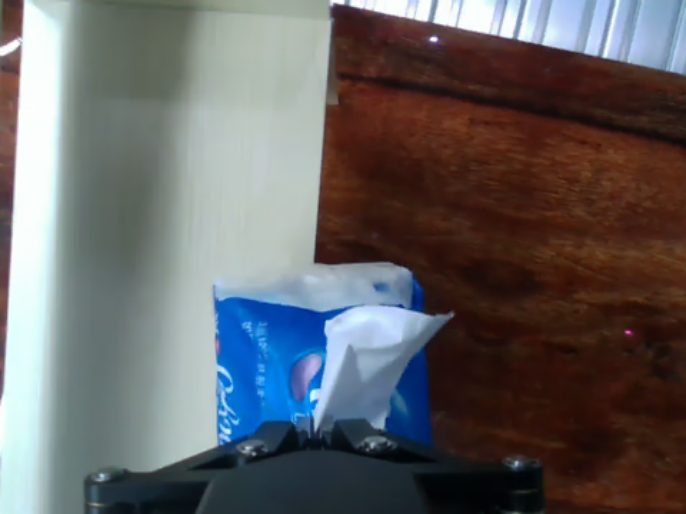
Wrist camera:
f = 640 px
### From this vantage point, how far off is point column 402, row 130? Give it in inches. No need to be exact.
Point column 402, row 130 lies at roughly 24 inches from the camera.

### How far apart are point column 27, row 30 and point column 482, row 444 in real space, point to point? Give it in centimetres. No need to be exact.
The Euclidean distance from point column 27, row 30 to point column 482, row 444 measures 51 centimetres.

